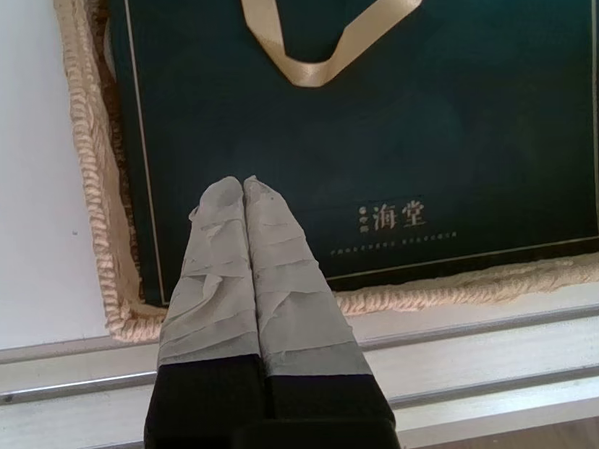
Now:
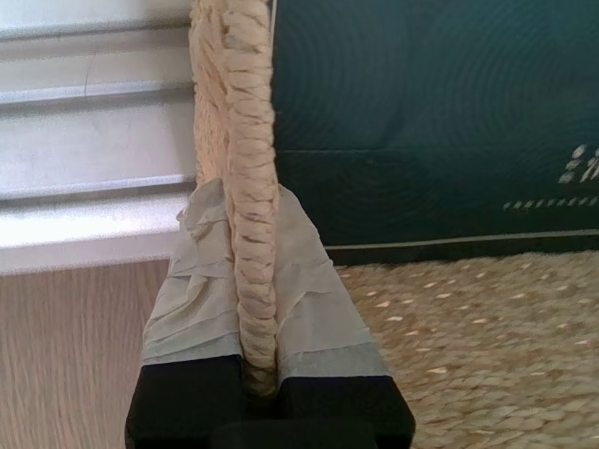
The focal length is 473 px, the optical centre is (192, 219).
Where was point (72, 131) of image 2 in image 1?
[70, 410]
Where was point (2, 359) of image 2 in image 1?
out of view
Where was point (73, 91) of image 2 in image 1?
[71, 382]
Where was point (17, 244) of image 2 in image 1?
out of view
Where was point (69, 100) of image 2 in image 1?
[68, 388]
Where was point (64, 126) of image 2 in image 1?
[65, 407]
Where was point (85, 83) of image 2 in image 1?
[79, 376]
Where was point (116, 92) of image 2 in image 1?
[100, 381]
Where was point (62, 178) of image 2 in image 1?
[62, 443]
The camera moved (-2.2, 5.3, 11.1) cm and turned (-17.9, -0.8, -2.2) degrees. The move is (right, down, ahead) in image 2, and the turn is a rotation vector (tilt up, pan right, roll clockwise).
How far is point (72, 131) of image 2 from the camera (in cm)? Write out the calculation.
Match in image 1: (70, 410)
Lens distortion: small
Corrected for the turn = (70, 410) rotated by (17.9, 0.8, 2.2) degrees = (81, 248)
Shift in y = 248 - 131 = 117 px
Pixels from centre = 248 - 219 = 29 px
Depth = (focal length * move down - pixels from centre * move ahead) / shift = (473 * 5.3 - 29 * 11.1) / 117 = (2506.9 - 321.9) / 117 = 2185 / 117 = 18.7 cm
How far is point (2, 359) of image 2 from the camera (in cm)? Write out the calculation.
Match in image 1: out of view, so can't triangulate
Estimated depth ≈ 30.0 cm
